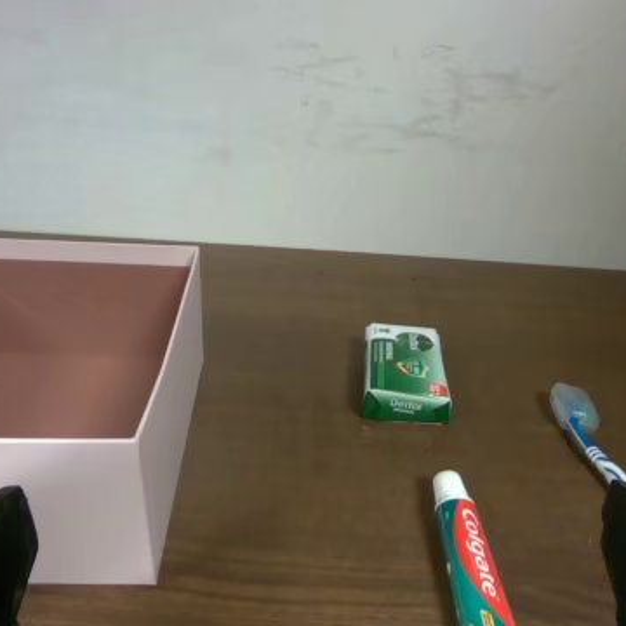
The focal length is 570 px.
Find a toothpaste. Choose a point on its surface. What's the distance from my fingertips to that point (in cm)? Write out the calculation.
Where the fingertips would meet: at (303, 518), depth ≈ 9.5 cm
Toothpaste: at (473, 574), depth ≈ 25.8 cm
Ahead = object depth − fingertip depth = 25.8 − 9.5 = 16.3 cm
Right of the fingertips ≈ 7.8 cm
Down from the fingertips ≈ 8.6 cm
Distance = √(ahead² + right² + down²) = √(16.3² + 7.8² + 8.6²) = 20.0 cm
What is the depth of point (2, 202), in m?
0.611
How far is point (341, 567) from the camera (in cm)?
27.8
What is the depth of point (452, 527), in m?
0.282
